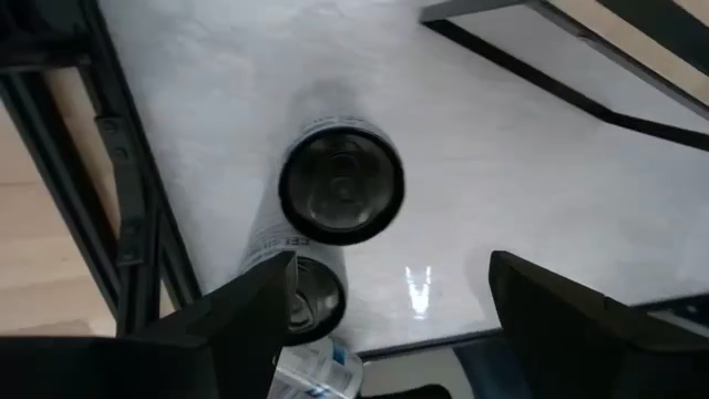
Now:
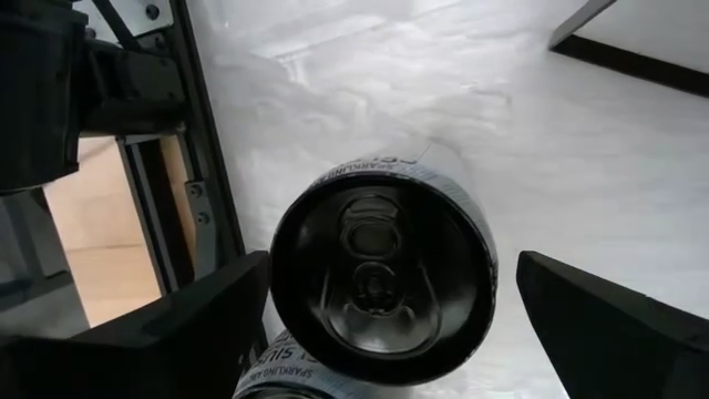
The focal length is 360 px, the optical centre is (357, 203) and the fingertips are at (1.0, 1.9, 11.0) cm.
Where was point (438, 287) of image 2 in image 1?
[374, 188]
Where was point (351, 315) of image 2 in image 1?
[328, 210]
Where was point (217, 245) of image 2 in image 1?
[141, 180]
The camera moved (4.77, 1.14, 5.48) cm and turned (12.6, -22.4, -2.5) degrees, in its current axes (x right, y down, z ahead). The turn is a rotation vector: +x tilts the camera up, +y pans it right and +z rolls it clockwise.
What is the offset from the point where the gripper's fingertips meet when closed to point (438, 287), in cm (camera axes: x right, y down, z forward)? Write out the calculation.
Match in image 1: (374, 188)
Lens distortion: small
Without the rotation = (374, 188) rotated by (-12.6, 22.4, 2.5) degrees = (527, 276)
Shift in x = 527 - 438 = 89 px
Pixels from centre = 527 - 357 = 170 px
Depth = (focal length * move right - pixels from centre * move ahead) / shift = (360 * 4.77 - 170 * 5.48) / 89 = (1717.2 - 931.6) / 89 = 785.6 / 89 = 8.8 cm
Right of the camera = (x - centre x) * depth / focal length = (438 - 357) * 8.8 / 360 = 2.0 cm
Down from the camera = (y - centre y) * depth / focal length = (287 - 203) * 8.8 / 360 = 2.1 cm
Offset = (right, down, depth) - fingertips = (2.0, 2.1, 8.8) - (1.0, 1.9, 11.0) = (1.0, 0.2, -2.2) cm
Between the fingers? yes
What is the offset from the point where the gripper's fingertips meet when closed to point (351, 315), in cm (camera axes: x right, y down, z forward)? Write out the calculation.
Match in image 1: (328, 210)
Lens distortion: small
Without the rotation = (328, 210) rotated by (-12.6, 22.4, 2.5) degrees = (472, 296)
Shift in x = 472 - 351 = 121 px
Pixels from centre = 472 - 357 = 115 px
Depth = (focal length * move right - pixels from centre * move ahead) / shift = (360 * 4.77 - 115 * 5.48) / 121 = (1717.2 - 630.2) / 121 = 1087 / 121 = 9.0 cm
Right of the camera = (x - centre x) * depth / focal length = (351 - 357) * 9.0 / 360 = -0.1 cm
Down from the camera = (y - centre y) * depth / focal length = (315 - 203) * 9.0 / 360 = 2.8 cm
Offset = (right, down, depth) - fingertips = (-0.1, 2.8, 9.0) - (1.0, 1.9, 11.0) = (-1.1, 0.9, -2.0) cm
Between the fingers? yes
